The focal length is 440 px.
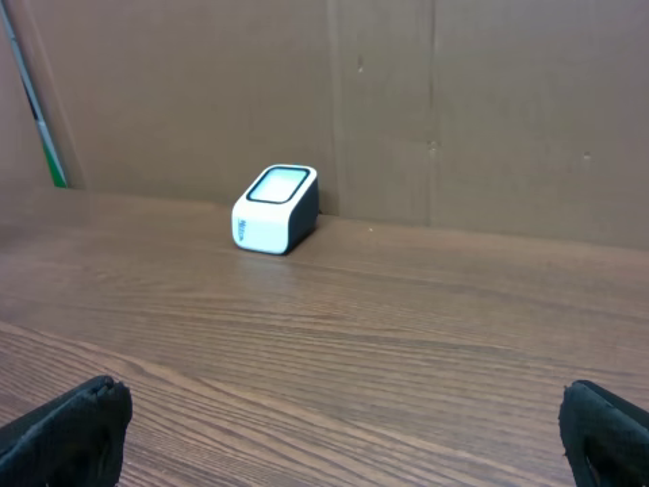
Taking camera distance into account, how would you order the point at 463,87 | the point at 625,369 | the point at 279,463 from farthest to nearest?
the point at 463,87, the point at 625,369, the point at 279,463

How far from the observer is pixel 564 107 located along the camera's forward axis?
504 millimetres

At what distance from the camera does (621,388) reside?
327mm

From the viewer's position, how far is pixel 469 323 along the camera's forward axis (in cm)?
41.9

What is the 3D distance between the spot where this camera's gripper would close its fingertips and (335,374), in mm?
289

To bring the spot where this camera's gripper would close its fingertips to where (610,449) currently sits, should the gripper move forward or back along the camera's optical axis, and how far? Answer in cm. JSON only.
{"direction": "back", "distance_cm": 2.1}

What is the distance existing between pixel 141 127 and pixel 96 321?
1.616ft

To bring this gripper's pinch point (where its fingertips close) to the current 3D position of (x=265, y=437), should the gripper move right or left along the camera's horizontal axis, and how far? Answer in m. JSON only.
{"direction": "left", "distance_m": 0.048}

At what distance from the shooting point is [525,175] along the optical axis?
1.820 ft

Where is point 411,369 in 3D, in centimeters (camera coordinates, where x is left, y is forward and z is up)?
(-7.5, 37.0, -10.8)

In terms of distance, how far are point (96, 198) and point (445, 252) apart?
0.689 m

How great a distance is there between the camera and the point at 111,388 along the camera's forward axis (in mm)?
92

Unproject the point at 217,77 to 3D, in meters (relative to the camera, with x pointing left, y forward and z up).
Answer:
(0.173, 0.718, 0.268)

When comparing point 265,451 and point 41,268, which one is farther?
point 41,268

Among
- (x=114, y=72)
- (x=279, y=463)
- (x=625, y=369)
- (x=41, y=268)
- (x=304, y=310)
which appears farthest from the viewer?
(x=114, y=72)

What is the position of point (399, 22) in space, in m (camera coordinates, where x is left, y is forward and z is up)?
(-0.096, 0.550, 0.282)

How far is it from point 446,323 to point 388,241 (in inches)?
7.95

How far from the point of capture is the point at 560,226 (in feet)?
1.837

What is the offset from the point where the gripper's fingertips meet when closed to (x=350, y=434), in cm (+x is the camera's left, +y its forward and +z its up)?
(-1.3, 22.0, -10.3)

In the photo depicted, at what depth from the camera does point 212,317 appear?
46.9cm

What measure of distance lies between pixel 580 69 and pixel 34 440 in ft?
1.904

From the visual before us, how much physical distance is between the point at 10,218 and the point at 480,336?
32.39 inches

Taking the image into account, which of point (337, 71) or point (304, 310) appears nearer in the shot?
point (304, 310)

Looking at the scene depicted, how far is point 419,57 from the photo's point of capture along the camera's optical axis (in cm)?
55.6

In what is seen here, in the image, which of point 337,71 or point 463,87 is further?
point 337,71

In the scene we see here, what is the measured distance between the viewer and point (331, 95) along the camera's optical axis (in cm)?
63.2

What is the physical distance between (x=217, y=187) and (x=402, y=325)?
50.6cm
